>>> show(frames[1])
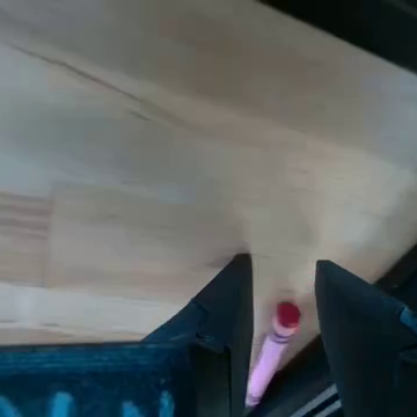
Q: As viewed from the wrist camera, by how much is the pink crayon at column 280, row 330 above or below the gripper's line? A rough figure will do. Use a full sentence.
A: Looking through the wrist camera, the vertical separation between the gripper's forward line and the pink crayon at column 280, row 330 is 0.03 meters down.
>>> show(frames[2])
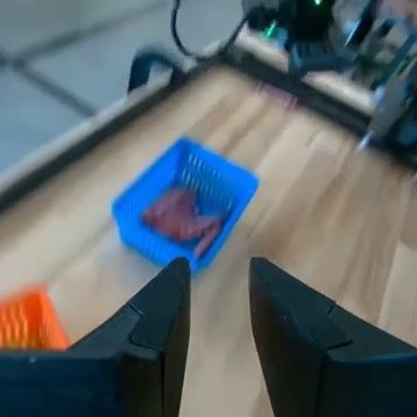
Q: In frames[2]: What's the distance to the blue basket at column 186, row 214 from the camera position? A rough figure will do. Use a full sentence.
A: The distance between the lens and the blue basket at column 186, row 214 is 0.46 meters.
